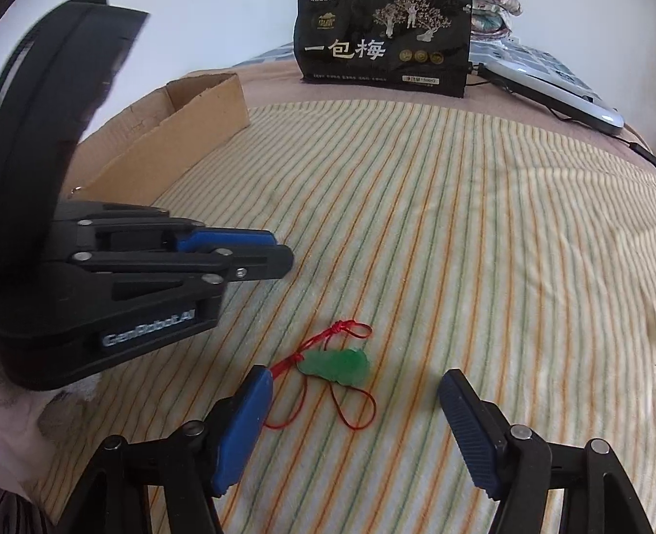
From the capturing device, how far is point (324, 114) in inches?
11.17

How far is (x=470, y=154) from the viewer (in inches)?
8.29

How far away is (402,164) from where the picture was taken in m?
0.21

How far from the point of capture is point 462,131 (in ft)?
0.77

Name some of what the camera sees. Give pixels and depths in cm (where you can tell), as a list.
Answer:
- thin red cord (350, 412)
- flat green pendant (336, 365): 12.3 cm

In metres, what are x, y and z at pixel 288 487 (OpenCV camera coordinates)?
(-0.018, 0.087, 0.095)

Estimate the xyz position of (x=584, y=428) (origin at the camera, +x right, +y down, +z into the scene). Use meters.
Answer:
(0.116, 0.072, 0.083)

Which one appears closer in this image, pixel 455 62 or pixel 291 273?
pixel 291 273

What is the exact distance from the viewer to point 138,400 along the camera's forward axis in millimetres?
124

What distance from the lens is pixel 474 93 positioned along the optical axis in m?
0.32

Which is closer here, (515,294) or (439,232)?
(515,294)

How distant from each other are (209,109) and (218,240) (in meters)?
0.18

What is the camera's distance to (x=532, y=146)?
217 millimetres

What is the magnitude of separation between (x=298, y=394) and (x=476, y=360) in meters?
0.08

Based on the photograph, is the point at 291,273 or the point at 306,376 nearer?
the point at 306,376

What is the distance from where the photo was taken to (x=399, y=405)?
0.11 metres

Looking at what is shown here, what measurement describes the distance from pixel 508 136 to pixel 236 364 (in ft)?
0.95

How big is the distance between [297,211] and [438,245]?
0.09 meters
